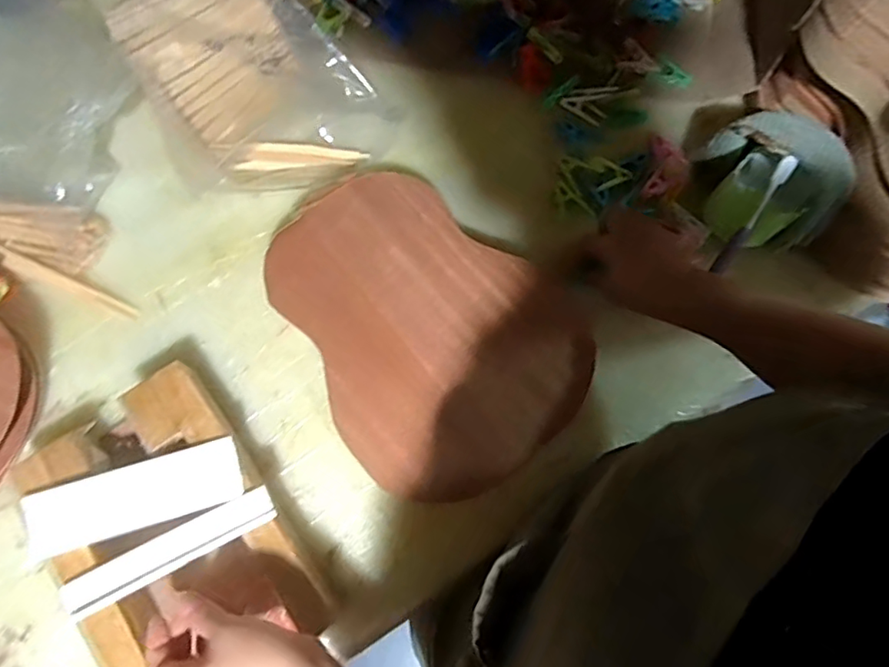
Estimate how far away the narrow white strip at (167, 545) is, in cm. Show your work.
Edges: (63, 606), (270, 500)
Physical size ≈ 19.4 cm
Size in pixels = sqrt((270 - 63)^2 + (606 - 500)^2) = 233 px
Focal length ≈ 560 px
Depth = focal length * physical size / size in pixels = 560 * 19.4 / 233 = 46.6 cm
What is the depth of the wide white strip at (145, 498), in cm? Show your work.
Edges: (25, 530), (238, 463)
Physical size ≈ 18.9 cm
Size in pixels = sqrt((238 - 25)^2 + (530 - 463)^2) = 223 px
Depth = focal length * physical size / size in pixels = 560 * 18.9 / 223 = 47.5 cm
